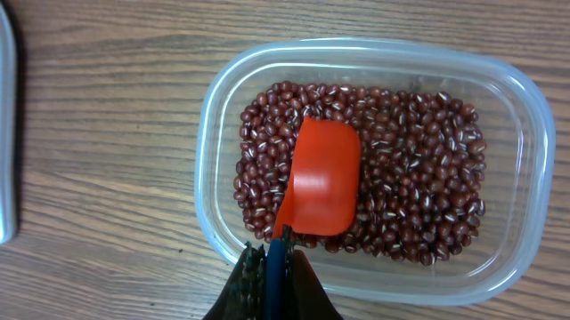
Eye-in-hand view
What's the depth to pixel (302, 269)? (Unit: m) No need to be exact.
Roughly 0.08 metres
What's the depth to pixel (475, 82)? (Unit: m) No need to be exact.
Roughly 0.13 metres
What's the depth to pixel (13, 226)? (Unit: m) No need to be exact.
Roughly 0.23 metres
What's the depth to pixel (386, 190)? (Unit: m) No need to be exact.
Roughly 0.15 metres
